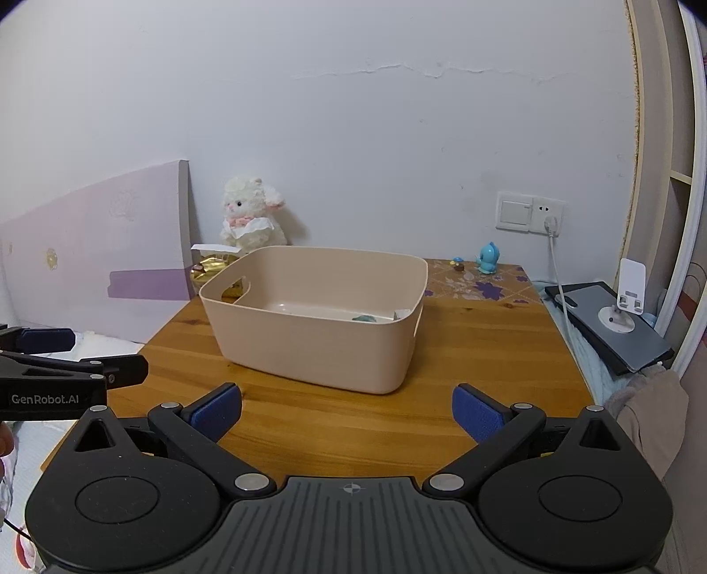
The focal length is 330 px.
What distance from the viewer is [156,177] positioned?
2.370ft

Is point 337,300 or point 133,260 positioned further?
point 133,260

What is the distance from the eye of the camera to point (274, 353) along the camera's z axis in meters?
0.402

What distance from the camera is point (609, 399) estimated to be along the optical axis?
1.444 ft

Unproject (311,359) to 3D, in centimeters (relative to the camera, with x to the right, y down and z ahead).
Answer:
(-4.8, 5.7, 38.4)

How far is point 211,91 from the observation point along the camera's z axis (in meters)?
0.633

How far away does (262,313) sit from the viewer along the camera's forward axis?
364 mm

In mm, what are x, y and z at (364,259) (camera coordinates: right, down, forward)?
(19, -81, 515)

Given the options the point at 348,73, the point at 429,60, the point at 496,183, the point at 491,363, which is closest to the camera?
the point at 491,363

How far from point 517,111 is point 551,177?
0.171 meters

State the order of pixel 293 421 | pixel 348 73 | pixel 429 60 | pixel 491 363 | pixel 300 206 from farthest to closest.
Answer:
pixel 300 206, pixel 348 73, pixel 429 60, pixel 491 363, pixel 293 421

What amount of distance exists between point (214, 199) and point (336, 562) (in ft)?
2.938

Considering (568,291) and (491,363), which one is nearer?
(491,363)

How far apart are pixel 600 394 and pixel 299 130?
32.60 inches

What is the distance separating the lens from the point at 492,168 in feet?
2.112

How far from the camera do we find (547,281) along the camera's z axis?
742 mm

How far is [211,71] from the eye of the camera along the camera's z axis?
1.981ft

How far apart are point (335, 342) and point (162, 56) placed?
905mm

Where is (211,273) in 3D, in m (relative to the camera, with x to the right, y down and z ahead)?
(-0.292, -0.076, 0.642)

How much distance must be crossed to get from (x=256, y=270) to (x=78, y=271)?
879mm

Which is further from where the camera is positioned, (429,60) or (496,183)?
(496,183)

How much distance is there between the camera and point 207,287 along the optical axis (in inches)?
17.18

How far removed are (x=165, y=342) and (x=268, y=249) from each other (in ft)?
0.827
